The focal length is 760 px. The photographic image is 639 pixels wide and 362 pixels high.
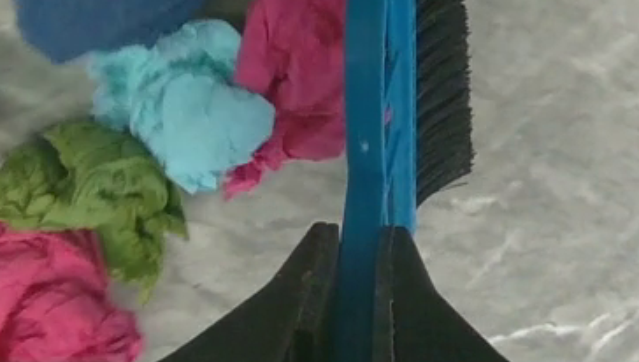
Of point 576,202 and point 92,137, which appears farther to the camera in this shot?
point 576,202

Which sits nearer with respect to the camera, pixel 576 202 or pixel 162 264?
pixel 162 264

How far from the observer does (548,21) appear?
22.1 cm

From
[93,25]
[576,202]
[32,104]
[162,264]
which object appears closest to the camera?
[93,25]

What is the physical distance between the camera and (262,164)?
0.621ft

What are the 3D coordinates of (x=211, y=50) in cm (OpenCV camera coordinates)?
(-2.4, -3.0, 17.5)

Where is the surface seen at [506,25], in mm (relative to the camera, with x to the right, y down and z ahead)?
(55, -46, 217)

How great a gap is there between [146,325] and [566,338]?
179 mm

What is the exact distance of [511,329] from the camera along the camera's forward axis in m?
0.298

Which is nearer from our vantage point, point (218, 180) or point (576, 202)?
point (218, 180)

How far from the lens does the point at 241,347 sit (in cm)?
8.8

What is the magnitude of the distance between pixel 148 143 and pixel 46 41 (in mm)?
33

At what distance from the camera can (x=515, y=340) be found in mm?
303

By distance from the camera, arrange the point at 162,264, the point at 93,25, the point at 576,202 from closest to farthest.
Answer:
1. the point at 93,25
2. the point at 162,264
3. the point at 576,202

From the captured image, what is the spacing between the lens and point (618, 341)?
333 millimetres

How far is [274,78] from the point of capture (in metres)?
0.181

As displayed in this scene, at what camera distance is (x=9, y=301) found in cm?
18.7

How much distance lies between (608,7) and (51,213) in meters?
0.169

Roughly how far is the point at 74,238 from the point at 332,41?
0.078m

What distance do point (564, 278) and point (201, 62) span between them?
0.593 ft

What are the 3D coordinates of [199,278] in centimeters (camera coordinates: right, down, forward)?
(-3.4, 2.8, 22.7)

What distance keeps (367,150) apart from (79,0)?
70 millimetres

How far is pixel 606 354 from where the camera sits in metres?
0.336
